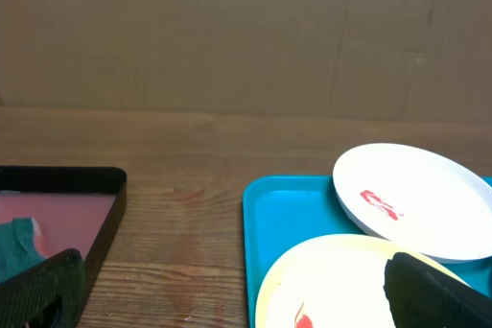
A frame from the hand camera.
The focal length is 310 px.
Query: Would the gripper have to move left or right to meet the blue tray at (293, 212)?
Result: Right.
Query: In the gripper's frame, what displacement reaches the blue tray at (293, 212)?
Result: Right by 6.7 centimetres; down by 14.5 centimetres; forward by 22.5 centimetres.
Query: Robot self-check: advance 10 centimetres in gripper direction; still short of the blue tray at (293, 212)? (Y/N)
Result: Y.
